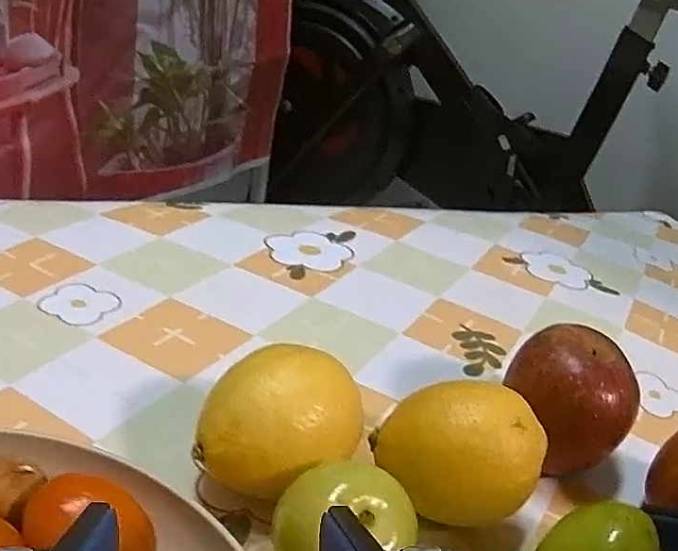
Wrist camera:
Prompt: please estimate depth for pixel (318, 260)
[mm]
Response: 444 millimetres

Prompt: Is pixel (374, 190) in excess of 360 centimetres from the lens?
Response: No

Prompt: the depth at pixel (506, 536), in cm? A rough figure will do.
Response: 26 centimetres

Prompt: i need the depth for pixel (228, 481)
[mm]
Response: 235 millimetres

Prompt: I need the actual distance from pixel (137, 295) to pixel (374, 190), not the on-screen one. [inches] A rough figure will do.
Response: 44 inches

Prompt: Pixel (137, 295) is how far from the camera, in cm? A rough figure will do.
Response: 37 centimetres

